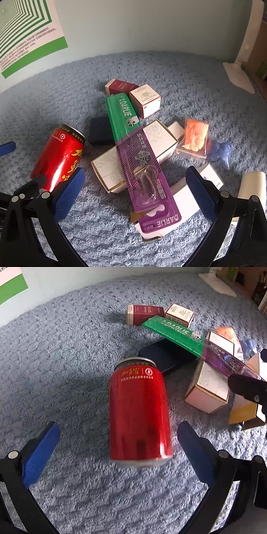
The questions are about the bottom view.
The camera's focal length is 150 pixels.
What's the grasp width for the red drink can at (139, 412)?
~6.0 centimetres
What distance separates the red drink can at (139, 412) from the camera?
~12.9 centimetres
